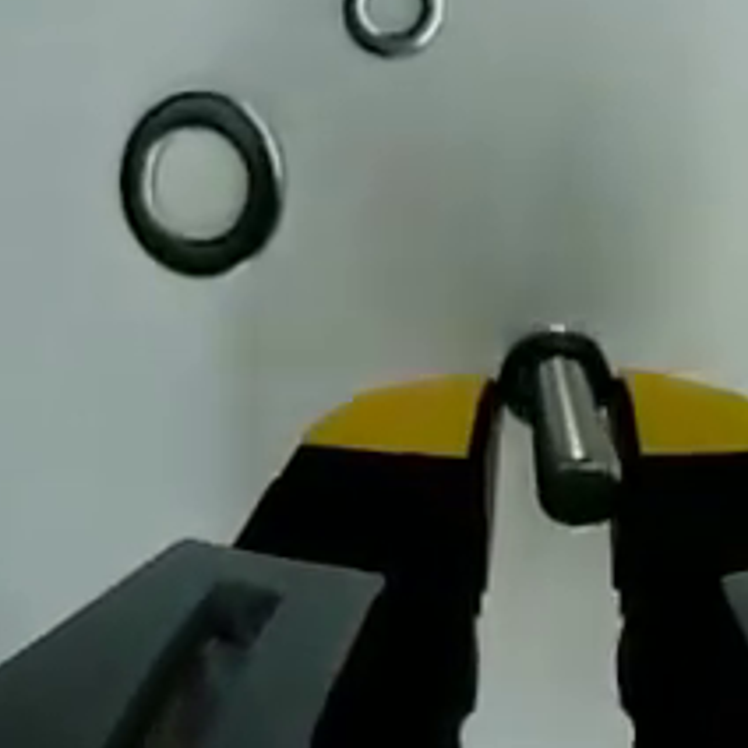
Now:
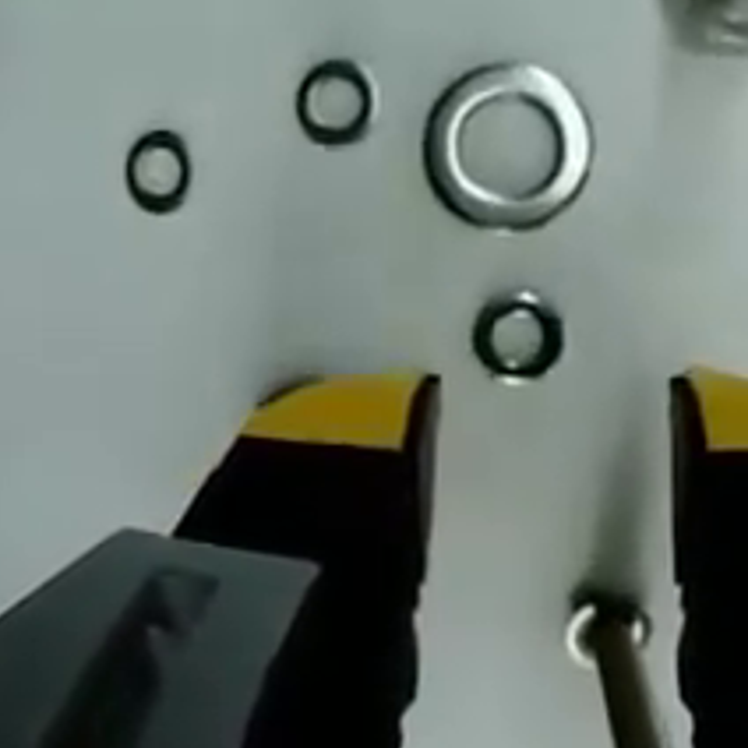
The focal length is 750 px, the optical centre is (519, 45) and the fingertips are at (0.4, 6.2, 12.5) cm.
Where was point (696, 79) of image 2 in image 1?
out of view
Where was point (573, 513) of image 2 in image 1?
[473, 221]
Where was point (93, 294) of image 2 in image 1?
out of view
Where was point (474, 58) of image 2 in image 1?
out of view
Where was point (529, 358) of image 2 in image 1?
[402, 26]
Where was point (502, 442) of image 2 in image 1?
[379, 134]
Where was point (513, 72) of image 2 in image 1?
out of view
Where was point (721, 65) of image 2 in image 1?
out of view
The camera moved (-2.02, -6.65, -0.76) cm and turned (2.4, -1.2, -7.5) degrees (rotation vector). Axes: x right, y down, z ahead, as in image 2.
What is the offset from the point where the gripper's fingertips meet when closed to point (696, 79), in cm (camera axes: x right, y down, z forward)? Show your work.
Same point in image 1: out of view, so can't triangulate
Depth ~ 16.4 cm
Right of the camera = (x - centre x) * depth / focal length = (696 - 519) * 16.4 / 750 = 3.9 cm
Down from the camera = (y - centre y) * depth / focal length = (79 - 45) * 16.4 / 750 = 0.7 cm
From the fingertips = (right, down, depth) - fingertips = (3.9, 0.7, 16.4) - (0.4, 6.2, 12.5) = (3.5, -5.5, 3.9) cm
Between the fingers? no
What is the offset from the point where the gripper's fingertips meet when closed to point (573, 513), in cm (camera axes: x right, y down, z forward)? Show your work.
Same point in image 1: (473, 221)
Lens distortion: too large to triangulate
Depth ~ 14.1 cm
Right of the camera ~ 1.2 cm
Down from the camera ~ 10.3 cm
From the fingertips = (right, down, depth) - fingertips = (1.2, 10.3, 14.1) - (0.4, 6.2, 12.5) = (0.8, 4.1, 1.6) cm
Between the fingers? no
